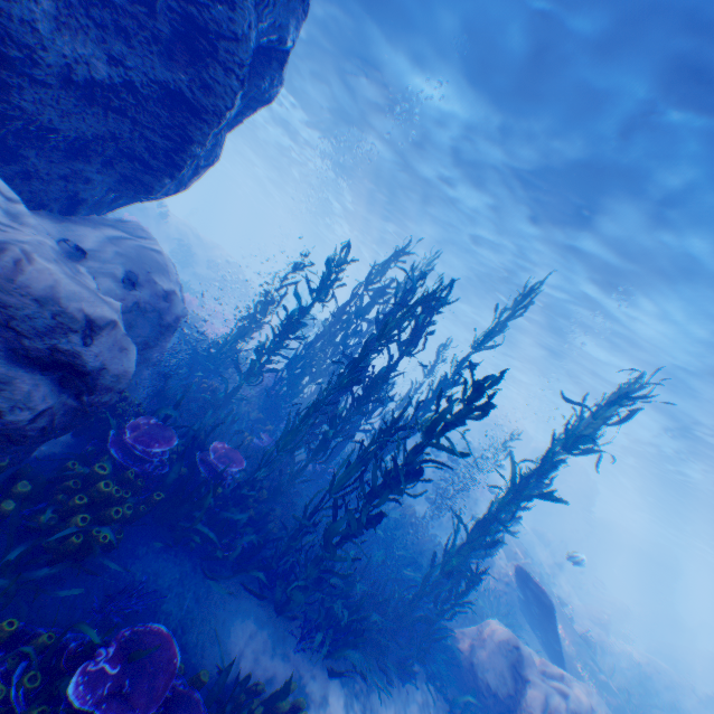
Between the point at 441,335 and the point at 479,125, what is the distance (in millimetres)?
37531

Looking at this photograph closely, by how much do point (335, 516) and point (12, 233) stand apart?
19.1 ft

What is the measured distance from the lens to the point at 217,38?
17.4 feet

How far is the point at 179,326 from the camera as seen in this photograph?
737cm

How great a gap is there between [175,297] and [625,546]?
5443cm

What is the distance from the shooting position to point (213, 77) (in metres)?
5.57

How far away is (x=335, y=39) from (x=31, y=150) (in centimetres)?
1299

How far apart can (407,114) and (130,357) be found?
47.4ft

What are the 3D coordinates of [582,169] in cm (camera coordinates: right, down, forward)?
(665, -553, 1055)

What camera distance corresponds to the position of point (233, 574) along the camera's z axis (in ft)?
19.5

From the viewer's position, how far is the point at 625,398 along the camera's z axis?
7.72 m

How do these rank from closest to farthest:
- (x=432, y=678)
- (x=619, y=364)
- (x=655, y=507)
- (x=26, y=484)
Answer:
(x=26, y=484) < (x=432, y=678) < (x=619, y=364) < (x=655, y=507)

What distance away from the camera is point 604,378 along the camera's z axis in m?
21.9

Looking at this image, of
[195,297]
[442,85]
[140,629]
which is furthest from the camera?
[195,297]

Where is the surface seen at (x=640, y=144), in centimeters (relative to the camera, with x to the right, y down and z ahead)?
(694, -519, 876)

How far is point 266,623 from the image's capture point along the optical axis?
236 inches

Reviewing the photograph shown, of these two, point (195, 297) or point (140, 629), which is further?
point (195, 297)

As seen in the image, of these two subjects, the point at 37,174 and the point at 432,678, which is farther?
the point at 432,678

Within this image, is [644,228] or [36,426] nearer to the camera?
[36,426]

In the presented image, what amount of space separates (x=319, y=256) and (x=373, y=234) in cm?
4339

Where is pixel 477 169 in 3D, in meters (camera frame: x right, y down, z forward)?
(4.71, -7.35, 14.02)

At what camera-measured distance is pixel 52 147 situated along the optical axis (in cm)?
537

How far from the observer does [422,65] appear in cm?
1163
